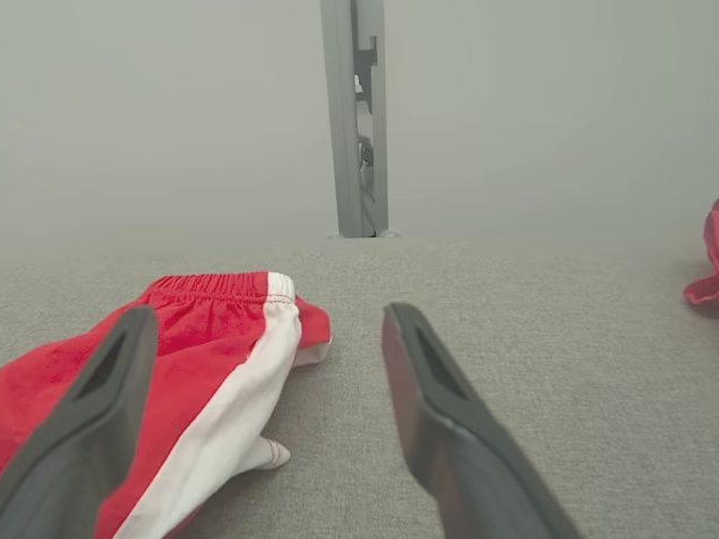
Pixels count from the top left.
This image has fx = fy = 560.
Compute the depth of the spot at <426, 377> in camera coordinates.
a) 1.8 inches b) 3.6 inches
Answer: b) 3.6 inches
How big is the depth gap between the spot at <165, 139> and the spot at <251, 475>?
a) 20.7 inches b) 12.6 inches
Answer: a) 20.7 inches
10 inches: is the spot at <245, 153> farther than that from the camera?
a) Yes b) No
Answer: a) Yes
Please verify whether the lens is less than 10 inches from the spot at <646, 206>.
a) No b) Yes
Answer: a) No
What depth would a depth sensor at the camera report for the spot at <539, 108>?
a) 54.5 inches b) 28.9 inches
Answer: b) 28.9 inches
